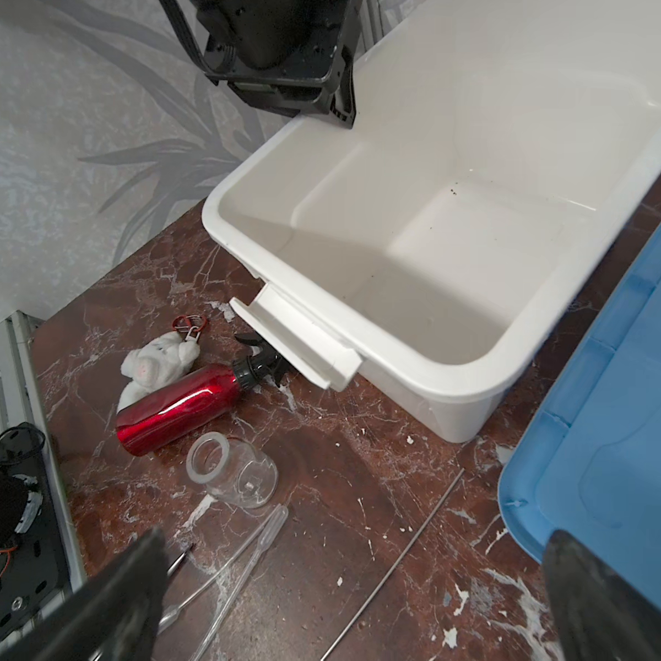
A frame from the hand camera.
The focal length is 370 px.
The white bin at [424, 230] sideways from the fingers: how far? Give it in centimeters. 9.0 right
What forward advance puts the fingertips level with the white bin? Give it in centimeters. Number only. 36.9
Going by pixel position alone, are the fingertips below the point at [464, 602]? no
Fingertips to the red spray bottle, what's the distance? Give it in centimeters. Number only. 29.5
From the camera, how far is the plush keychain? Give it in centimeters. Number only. 38.0
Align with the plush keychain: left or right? left
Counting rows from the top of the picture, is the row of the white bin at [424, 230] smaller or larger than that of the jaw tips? smaller
